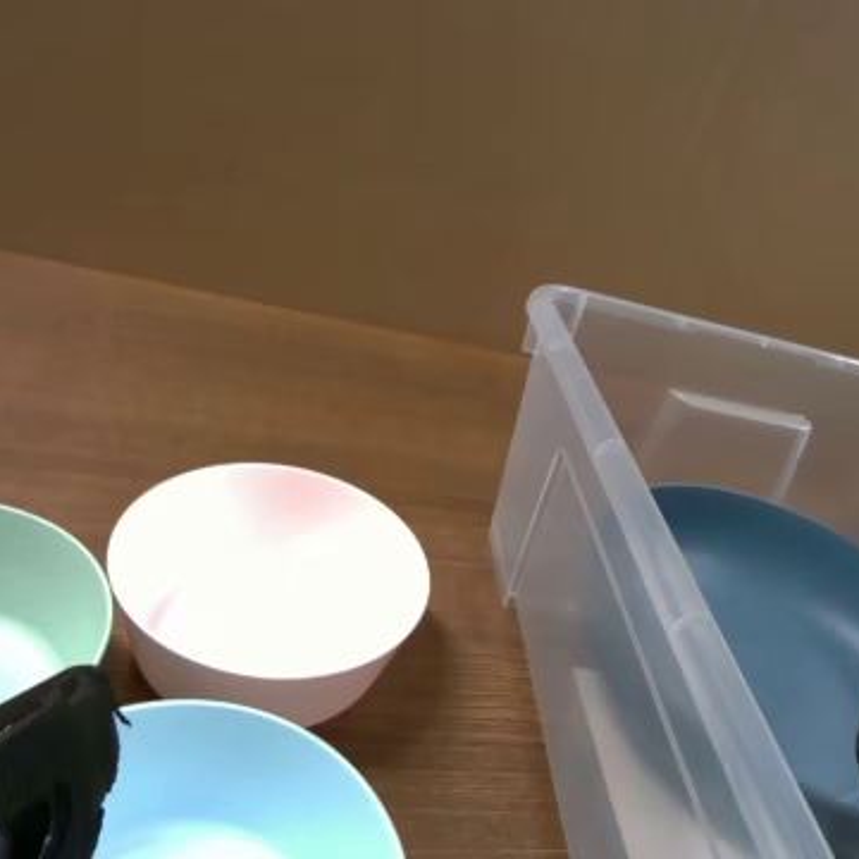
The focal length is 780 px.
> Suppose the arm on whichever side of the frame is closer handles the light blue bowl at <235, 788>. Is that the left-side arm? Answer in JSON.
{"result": "yes"}
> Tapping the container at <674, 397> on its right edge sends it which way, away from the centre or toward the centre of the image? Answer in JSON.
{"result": "toward the centre"}
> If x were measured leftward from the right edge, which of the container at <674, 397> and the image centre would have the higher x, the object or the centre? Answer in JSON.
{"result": "the centre"}
